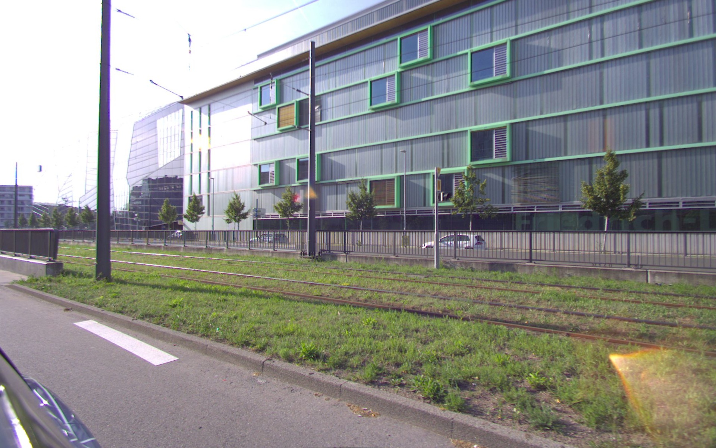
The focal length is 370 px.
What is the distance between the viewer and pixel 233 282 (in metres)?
10.0

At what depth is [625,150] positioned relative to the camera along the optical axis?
91.5ft

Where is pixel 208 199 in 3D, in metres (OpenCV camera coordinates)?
(-23.37, -3.72, 60.53)

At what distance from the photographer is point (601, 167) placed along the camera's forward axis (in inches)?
977

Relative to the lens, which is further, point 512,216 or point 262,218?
point 262,218

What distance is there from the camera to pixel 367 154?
138ft

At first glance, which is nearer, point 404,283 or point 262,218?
point 404,283

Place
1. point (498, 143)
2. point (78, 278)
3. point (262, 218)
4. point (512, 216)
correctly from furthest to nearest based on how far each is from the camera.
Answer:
point (262, 218)
point (512, 216)
point (498, 143)
point (78, 278)

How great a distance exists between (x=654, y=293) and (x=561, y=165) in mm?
25462

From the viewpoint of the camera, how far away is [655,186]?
26957 millimetres

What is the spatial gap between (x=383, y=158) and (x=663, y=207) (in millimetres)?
24289

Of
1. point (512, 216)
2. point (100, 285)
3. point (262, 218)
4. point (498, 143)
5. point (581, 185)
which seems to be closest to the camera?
point (100, 285)

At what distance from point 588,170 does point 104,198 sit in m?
32.1

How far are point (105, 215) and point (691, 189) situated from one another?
3413cm

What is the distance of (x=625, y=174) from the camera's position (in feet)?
80.0

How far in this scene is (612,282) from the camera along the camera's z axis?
32.3 feet

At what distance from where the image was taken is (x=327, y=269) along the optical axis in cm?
1359

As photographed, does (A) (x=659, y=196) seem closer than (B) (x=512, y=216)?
Yes

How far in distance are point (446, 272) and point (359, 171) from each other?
104 ft

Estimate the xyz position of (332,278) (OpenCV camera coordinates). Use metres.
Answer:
(-0.57, 1.55, 10.68)

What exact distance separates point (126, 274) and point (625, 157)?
108ft

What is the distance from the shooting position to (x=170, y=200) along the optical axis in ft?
223

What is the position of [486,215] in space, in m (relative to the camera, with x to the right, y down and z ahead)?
(10.57, -0.51, 29.36)
